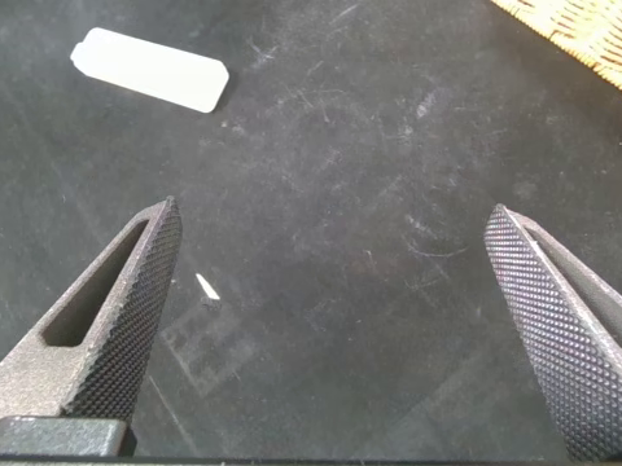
Prompt: What's the camera's distance to the case seen at (149,71)? Reply in plain English.
Response: 12.6 inches from the camera.

Prompt: is the point at (197,108) nearer to camera compared to the point at (411,398)
(Y/N)
Response: N.

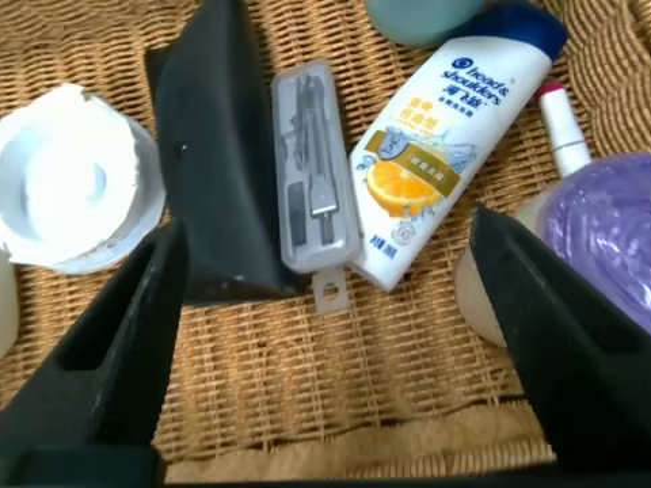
Prompt: What's the camera's distance to the point at (332,404)? Reply in plain English.
Response: 9.5 inches from the camera.

Prompt: is the point at (476,457) nearer to camera compared to the shampoo bottle seen at (445,136)
(Y/N)
Response: Y.

